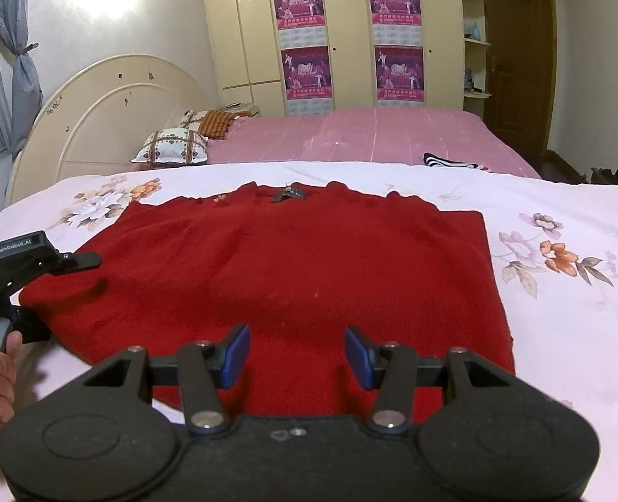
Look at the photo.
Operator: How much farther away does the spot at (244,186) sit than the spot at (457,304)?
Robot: ~18.3 centimetres
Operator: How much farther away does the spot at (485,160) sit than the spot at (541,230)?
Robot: ~68.3 centimetres
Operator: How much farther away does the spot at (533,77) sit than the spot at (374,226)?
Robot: ~184.4 centimetres
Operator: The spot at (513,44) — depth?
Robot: ~197.4 centimetres
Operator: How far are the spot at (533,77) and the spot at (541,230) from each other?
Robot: ~321.1 centimetres
